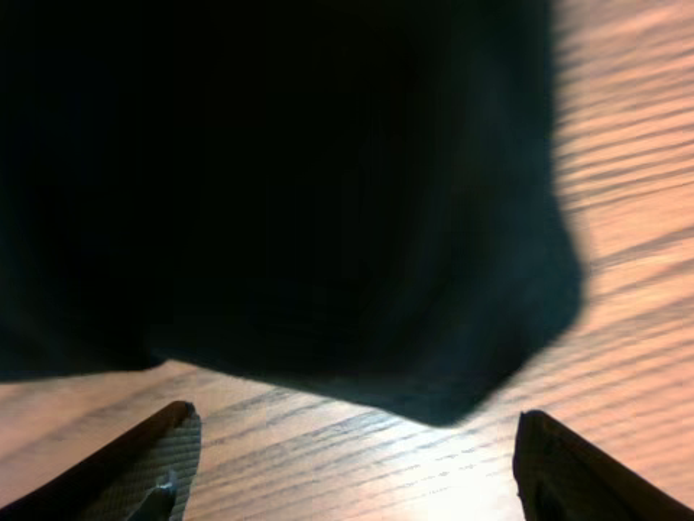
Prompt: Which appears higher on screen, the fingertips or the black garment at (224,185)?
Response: The black garment at (224,185)

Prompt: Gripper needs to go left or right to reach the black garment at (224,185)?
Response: Left

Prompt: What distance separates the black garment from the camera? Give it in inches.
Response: About 3.6 inches

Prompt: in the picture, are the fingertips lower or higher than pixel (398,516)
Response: Higher

